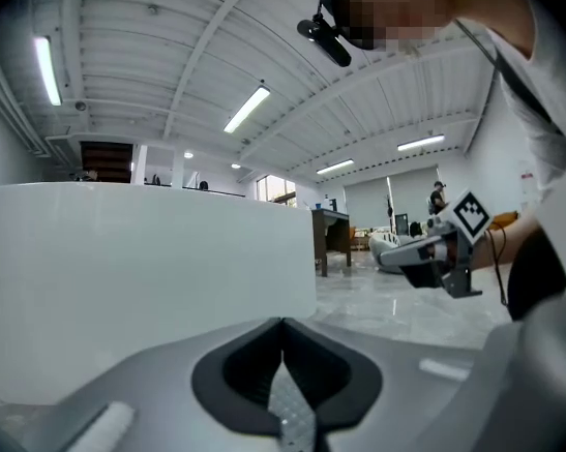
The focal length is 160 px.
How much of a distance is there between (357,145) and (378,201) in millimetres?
1943

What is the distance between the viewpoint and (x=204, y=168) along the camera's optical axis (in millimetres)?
5876

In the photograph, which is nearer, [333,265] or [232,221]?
[232,221]

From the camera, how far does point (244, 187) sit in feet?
19.484

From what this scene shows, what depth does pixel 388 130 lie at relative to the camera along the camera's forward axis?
3019 millimetres

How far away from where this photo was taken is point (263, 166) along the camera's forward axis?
436.9 centimetres

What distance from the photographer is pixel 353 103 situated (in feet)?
7.832

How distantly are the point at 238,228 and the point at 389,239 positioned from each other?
6.262 feet

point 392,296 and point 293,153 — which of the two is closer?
point 392,296

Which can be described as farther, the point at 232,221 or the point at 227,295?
the point at 232,221

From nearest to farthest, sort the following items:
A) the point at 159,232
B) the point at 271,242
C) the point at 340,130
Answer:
the point at 159,232 < the point at 271,242 < the point at 340,130

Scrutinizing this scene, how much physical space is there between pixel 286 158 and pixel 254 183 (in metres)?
1.875

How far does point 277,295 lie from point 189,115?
341.1 cm

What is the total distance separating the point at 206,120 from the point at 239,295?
3.409 metres

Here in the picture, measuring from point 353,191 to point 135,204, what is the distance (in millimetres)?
5518

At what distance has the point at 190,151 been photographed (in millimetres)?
3072

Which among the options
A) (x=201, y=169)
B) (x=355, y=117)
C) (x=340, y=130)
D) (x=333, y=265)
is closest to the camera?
(x=333, y=265)

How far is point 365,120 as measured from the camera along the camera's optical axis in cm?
278.9

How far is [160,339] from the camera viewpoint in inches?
10.70

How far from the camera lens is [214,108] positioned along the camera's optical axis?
91.79 inches

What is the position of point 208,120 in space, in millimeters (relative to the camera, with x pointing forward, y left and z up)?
(2609, 1423, 2088)

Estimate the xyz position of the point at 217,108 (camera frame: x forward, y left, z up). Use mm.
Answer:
(2352, 1135, 2131)

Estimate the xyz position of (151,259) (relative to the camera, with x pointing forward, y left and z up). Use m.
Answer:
(0.303, 0.315, -0.074)
